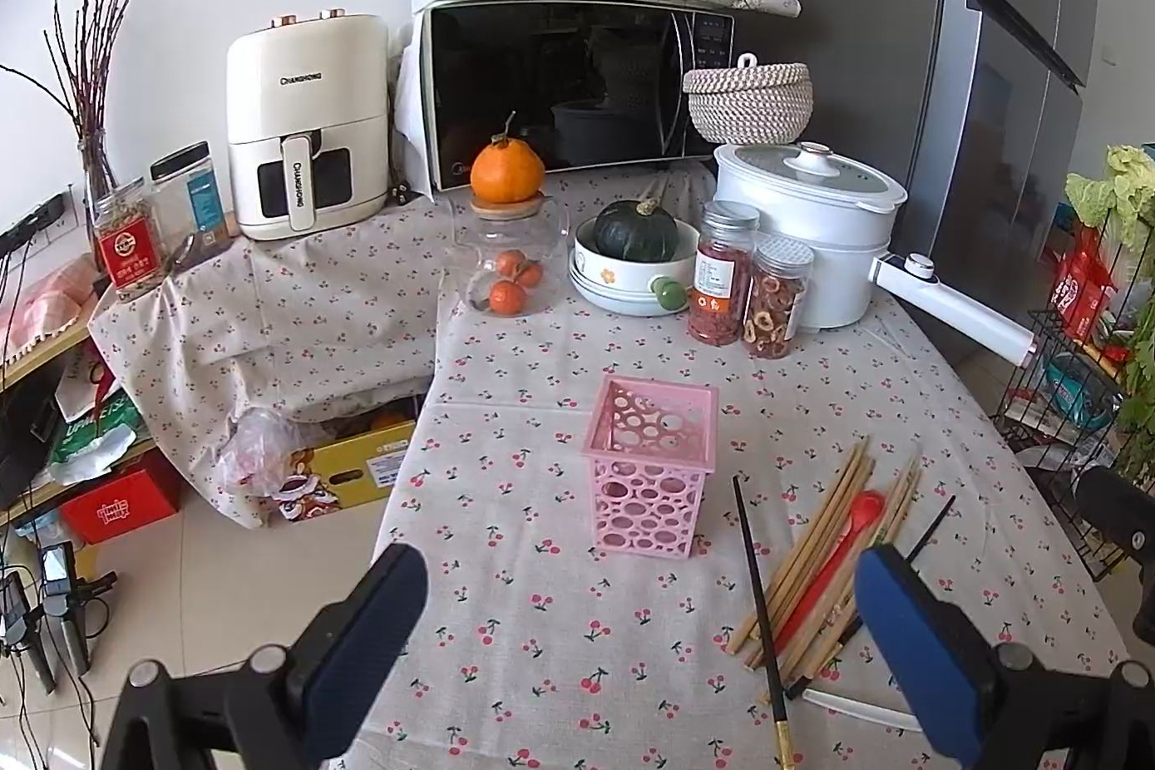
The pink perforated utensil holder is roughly 6.8 cm across.
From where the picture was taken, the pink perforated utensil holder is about 30.8 cm away.
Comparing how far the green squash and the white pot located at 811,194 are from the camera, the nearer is the white pot.
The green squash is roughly 9.7 cm across.
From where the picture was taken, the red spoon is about 38.1 cm away.
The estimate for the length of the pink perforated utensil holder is 12.0 cm.
